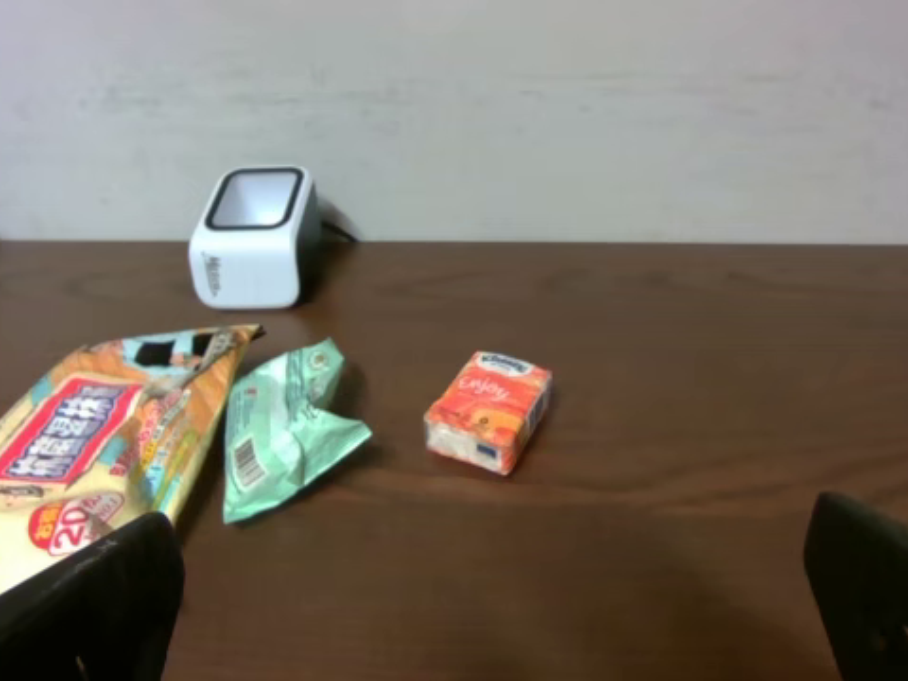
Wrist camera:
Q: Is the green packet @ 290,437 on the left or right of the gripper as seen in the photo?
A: Left
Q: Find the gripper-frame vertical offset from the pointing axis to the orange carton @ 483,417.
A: Down: 10.5 centimeters
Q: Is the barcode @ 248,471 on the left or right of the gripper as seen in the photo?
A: Left
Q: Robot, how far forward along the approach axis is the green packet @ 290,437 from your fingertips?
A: 18.9 centimeters
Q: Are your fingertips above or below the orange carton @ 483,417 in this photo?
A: Below
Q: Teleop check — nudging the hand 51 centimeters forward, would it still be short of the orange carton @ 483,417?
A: Nope
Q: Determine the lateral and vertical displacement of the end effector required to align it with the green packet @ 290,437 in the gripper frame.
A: Left: 9.8 centimeters / down: 10.4 centimeters
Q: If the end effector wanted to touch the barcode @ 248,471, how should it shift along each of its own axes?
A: Left: 11.8 centimeters / down: 11.9 centimeters / forward: 18.1 centimeters
